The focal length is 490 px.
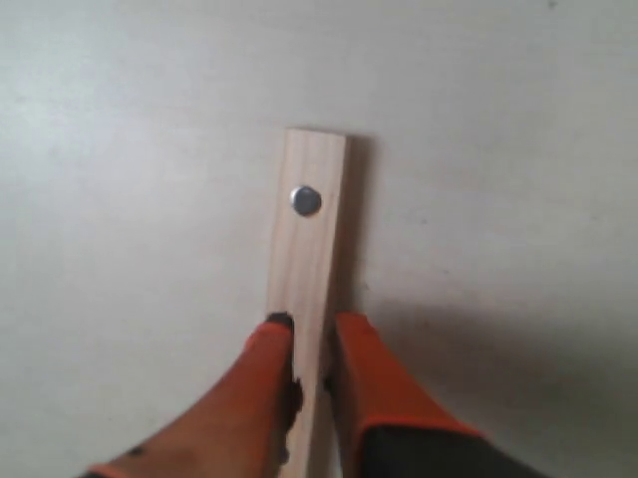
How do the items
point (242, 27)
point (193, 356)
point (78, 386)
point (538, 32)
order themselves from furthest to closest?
1. point (78, 386)
2. point (193, 356)
3. point (242, 27)
4. point (538, 32)

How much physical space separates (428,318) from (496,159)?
0.043 m

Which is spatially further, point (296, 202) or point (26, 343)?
point (26, 343)

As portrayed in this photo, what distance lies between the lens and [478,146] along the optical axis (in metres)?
0.115

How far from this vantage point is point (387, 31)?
117mm

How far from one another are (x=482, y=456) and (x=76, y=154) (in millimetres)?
144

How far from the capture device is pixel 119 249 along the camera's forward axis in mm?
158

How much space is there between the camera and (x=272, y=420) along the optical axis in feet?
0.249

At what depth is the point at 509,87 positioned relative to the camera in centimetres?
11.0

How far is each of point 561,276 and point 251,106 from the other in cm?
8.8

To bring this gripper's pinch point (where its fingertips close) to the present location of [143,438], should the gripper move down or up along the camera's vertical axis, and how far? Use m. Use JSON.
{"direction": "down", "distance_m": 0.044}

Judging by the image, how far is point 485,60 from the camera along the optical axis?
111mm

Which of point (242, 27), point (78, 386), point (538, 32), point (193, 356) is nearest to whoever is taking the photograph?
point (538, 32)

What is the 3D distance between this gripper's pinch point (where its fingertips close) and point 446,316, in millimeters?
34

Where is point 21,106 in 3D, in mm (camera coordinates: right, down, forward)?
(-96, -36, 161)

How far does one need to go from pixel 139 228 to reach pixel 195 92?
0.047 metres

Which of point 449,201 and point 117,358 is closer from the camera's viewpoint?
point 449,201

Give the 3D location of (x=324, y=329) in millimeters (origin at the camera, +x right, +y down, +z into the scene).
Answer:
(2, 27, 121)

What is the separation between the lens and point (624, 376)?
4.48 inches

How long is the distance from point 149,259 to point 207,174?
0.036 m

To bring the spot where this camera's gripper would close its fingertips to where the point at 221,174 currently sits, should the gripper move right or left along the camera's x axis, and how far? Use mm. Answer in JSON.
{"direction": "left", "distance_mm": 27}

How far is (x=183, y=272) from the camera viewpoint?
5.94 inches

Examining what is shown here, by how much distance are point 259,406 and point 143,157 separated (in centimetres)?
9.7

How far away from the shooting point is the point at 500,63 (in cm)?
11.0

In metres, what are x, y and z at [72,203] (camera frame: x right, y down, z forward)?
(-0.080, -0.005, 0.161)

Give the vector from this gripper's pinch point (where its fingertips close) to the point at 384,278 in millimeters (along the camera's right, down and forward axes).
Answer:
(18, -16, 9)
